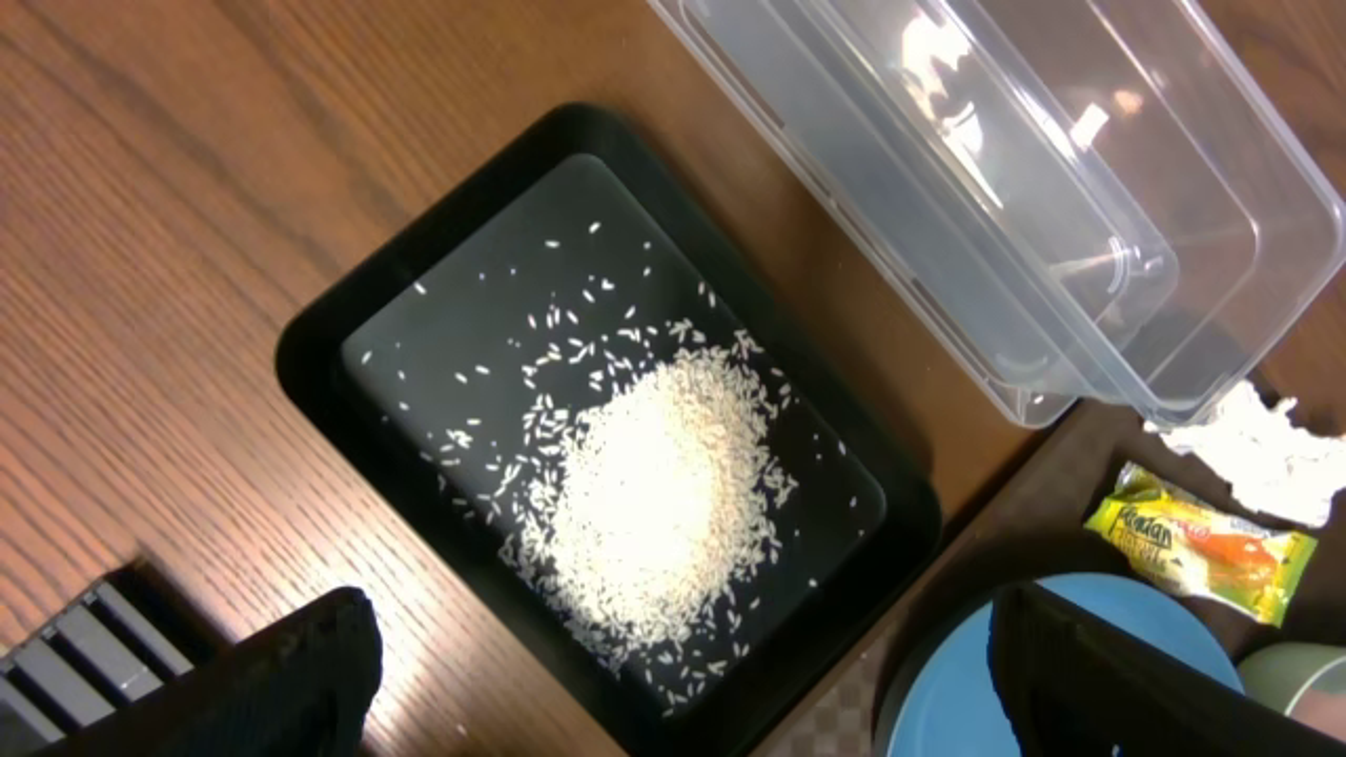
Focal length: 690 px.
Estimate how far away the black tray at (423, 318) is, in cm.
33.0
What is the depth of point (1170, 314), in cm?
33.8
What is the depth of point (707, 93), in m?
0.353
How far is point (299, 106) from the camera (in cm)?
32.2
